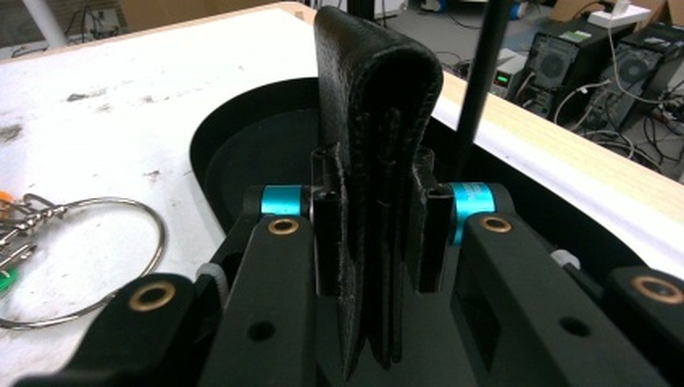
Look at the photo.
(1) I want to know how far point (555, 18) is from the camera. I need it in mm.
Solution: In camera coordinates, point (555, 18) has a depth of 2045 mm.
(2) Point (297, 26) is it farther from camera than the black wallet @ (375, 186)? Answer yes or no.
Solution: Yes
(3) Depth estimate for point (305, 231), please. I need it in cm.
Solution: The range from the camera to point (305, 231) is 7 cm.
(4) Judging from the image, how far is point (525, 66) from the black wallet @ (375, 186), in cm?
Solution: distance from point (525, 66) to the black wallet @ (375, 186) is roughly 149 cm
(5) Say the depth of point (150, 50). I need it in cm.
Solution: The camera is separated from point (150, 50) by 42 cm.
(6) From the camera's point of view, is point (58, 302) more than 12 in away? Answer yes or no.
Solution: No
